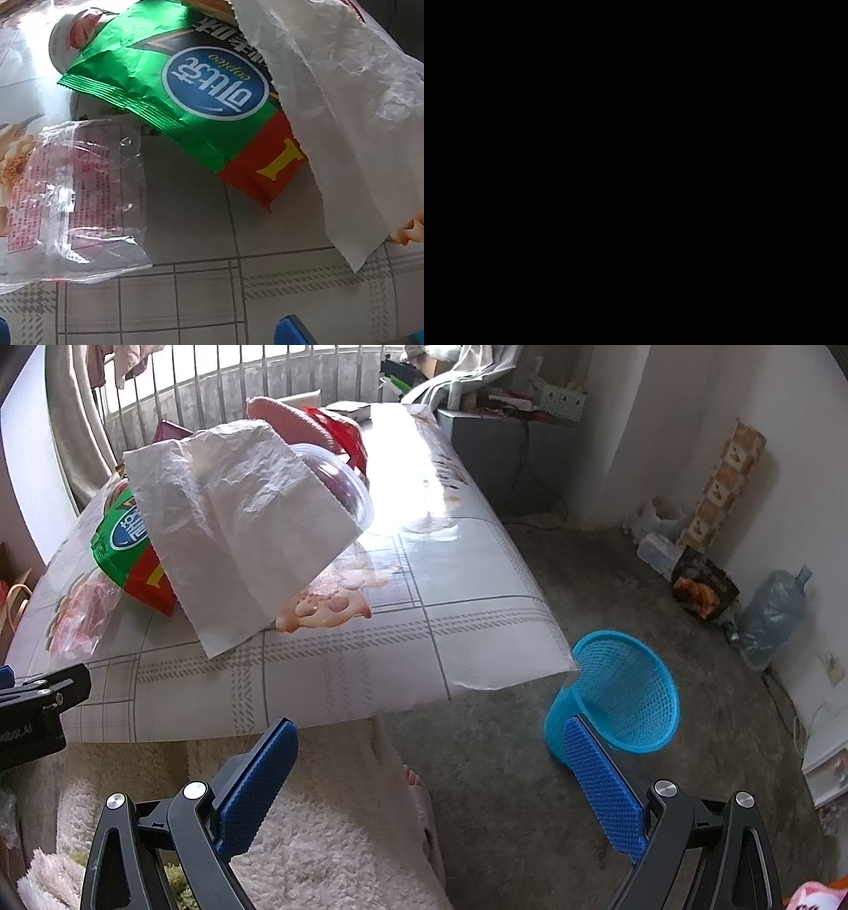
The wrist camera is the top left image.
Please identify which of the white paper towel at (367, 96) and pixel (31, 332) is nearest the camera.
Pixel (31, 332)
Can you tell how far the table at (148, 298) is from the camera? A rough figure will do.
16 cm
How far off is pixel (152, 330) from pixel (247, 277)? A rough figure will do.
6 cm
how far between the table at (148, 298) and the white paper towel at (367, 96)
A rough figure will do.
18 cm
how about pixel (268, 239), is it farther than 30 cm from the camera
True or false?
False
